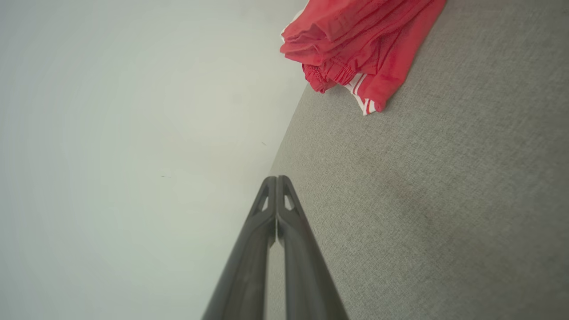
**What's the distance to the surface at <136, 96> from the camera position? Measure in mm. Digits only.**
530

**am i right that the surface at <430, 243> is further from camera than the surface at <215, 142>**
No.

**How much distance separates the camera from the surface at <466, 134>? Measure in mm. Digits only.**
136

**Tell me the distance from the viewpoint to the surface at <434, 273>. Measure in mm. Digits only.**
132

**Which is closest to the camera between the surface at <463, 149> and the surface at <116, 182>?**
surface at <463, 149>

